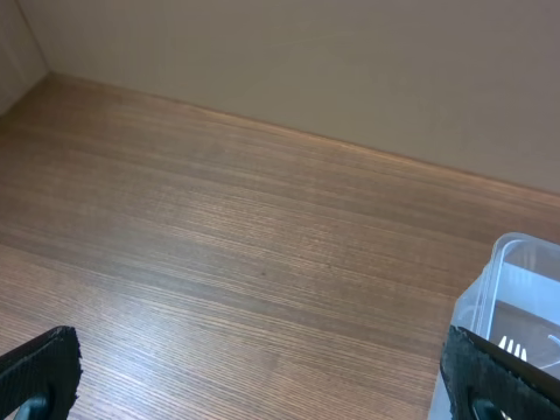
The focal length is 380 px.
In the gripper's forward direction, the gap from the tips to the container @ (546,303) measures 7.5 in.
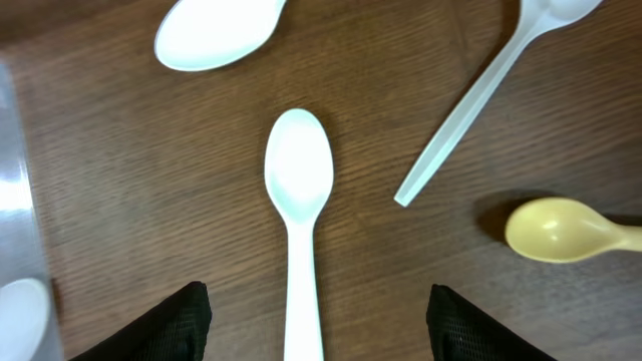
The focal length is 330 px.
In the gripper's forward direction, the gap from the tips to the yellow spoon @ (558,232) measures 2.5 in.
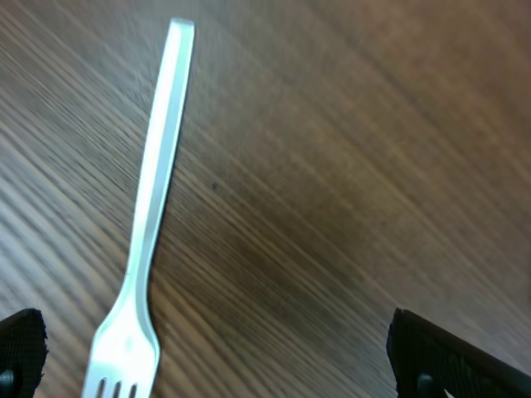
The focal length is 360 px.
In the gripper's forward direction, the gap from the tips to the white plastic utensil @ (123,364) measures 1.1 in.
